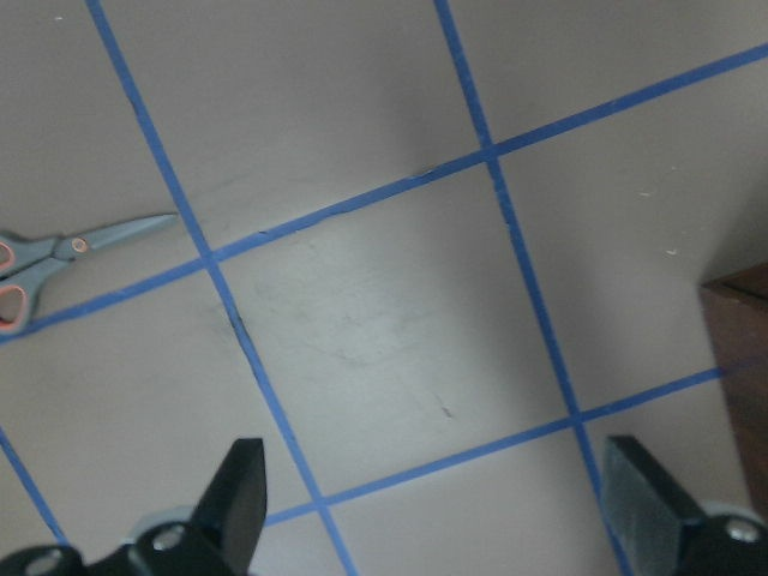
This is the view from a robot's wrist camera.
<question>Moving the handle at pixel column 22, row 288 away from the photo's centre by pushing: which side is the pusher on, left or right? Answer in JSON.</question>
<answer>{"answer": "right"}</answer>
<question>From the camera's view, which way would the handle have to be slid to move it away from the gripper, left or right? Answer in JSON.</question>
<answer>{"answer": "left"}</answer>
